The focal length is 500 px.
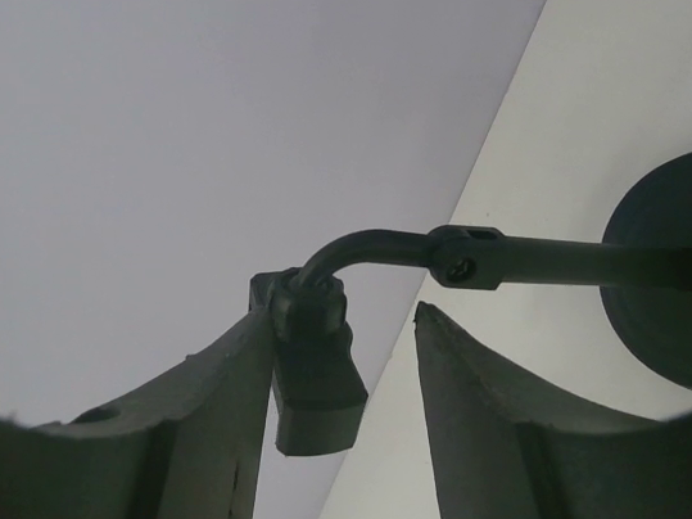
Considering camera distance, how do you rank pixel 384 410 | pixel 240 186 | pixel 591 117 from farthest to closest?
pixel 384 410
pixel 240 186
pixel 591 117

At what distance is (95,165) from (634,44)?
0.346m

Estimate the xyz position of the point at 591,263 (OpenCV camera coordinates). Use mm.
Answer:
(81, 1, 165)

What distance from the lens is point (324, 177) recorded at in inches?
15.41

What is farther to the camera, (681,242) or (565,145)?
(565,145)

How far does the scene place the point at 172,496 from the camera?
65mm

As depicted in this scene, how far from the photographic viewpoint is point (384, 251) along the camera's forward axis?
0.139 meters

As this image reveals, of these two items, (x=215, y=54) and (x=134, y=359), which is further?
(x=134, y=359)

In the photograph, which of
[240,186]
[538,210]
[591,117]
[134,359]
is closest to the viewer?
[591,117]

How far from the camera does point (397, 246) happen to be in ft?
0.458

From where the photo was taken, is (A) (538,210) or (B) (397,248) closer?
(B) (397,248)

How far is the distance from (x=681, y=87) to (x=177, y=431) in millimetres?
293

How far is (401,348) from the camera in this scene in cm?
53.3

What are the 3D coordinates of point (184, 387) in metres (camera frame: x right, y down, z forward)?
(-0.028, 0.022, 0.087)

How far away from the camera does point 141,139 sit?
0.337 meters

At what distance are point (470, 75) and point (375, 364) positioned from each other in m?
0.319

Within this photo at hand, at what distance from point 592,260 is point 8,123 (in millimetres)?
338

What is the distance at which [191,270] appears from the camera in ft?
1.359

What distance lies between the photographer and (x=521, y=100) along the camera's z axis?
371 millimetres

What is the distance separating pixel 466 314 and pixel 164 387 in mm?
365

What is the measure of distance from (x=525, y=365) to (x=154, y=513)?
332 mm

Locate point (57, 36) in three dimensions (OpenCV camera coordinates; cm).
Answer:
(-16.8, -12.9, 28.8)

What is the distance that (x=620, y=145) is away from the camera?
0.287m
